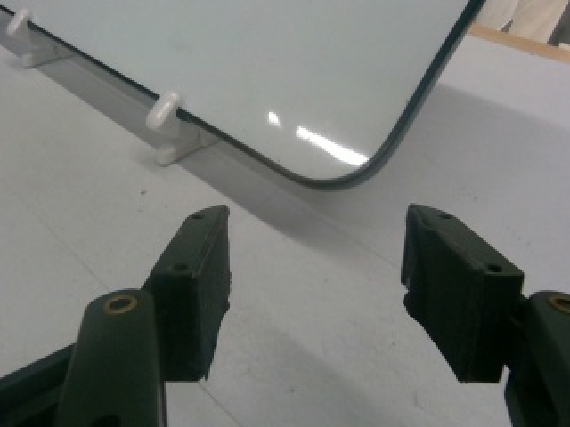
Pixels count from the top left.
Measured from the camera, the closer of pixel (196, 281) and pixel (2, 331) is pixel (196, 281).
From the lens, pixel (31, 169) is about 209 millimeters away.
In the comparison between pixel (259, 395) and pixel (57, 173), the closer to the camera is pixel (259, 395).
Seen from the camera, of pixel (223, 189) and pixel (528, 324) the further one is pixel (223, 189).
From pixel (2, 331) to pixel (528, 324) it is 169 millimeters.
